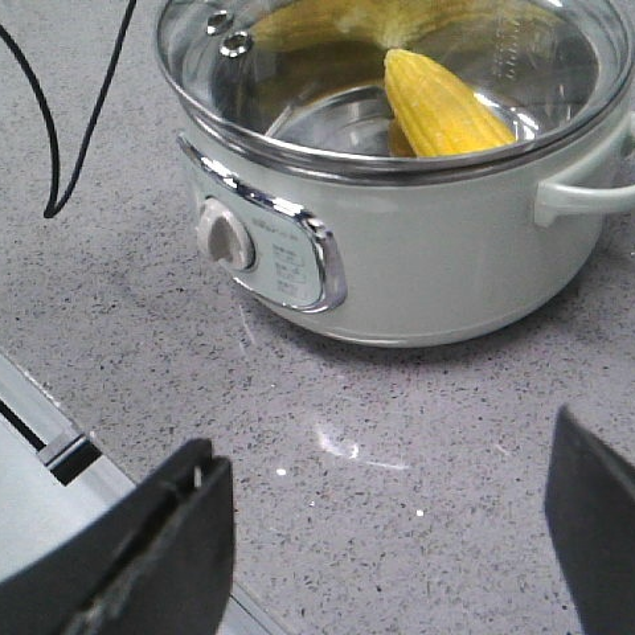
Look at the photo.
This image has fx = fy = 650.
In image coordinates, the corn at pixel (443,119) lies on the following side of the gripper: right.
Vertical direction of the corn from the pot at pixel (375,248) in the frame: up
